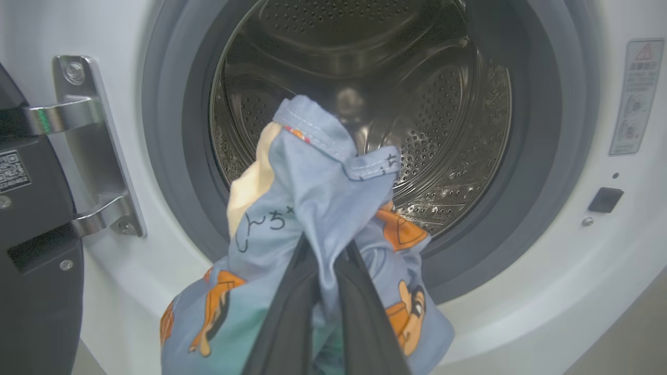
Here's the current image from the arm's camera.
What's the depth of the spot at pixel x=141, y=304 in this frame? It's roughly 21.8cm from the lens.
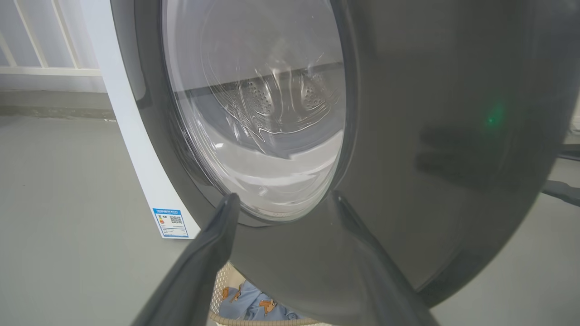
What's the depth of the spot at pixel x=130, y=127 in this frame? It's roughly 41.0cm from the lens.
